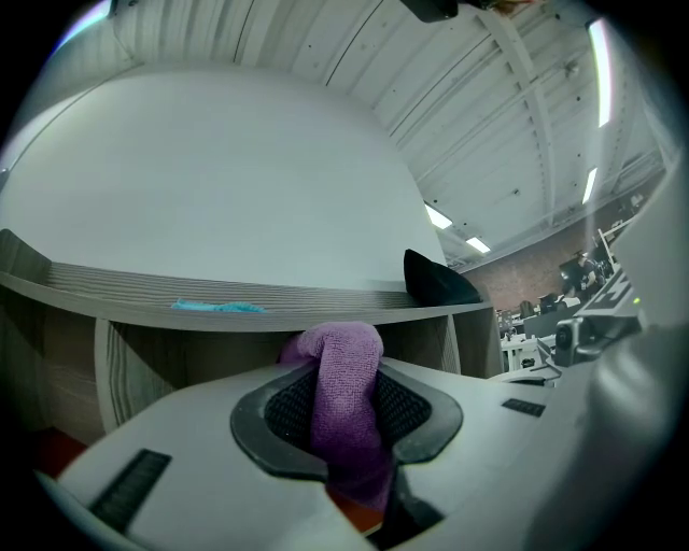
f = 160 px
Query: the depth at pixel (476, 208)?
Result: Maybe 88.2 inches.
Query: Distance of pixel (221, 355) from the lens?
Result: Depth: 6.3 inches.
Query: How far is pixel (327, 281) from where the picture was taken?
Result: 10.7 inches, roughly.
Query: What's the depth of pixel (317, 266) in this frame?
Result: It's roughly 10.7 inches from the lens.
